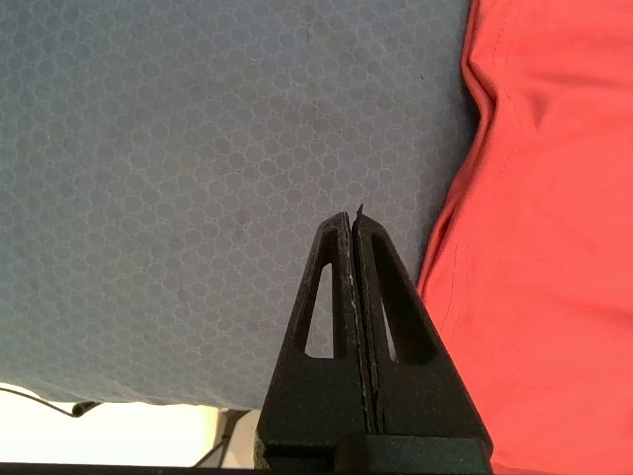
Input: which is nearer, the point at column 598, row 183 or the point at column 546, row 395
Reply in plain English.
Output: Looking at the point at column 598, row 183 and the point at column 546, row 395, what sits nearer the lens is the point at column 598, row 183.
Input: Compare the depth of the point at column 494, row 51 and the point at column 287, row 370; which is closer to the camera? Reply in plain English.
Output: Comparing how far the point at column 494, row 51 and the point at column 287, row 370 are from the camera, the nearer is the point at column 287, row 370.
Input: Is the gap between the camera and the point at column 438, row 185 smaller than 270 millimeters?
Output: yes
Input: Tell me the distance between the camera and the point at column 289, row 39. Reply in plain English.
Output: Looking through the camera, the point at column 289, row 39 is about 186 millimeters away.
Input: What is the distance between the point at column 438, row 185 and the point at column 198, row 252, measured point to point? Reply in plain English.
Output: Going straight from the point at column 438, row 185 to the point at column 198, row 252 covers 114 millimeters.
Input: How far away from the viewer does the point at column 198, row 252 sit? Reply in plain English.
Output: The image puts the point at column 198, row 252 at a depth of 190 millimeters.
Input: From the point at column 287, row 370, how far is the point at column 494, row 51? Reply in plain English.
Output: The 3D distance between the point at column 287, row 370 and the point at column 494, row 51 comes to 179 millimeters.
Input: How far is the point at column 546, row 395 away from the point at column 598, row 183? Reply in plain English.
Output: The distance of the point at column 546, row 395 from the point at column 598, row 183 is about 128 millimeters.
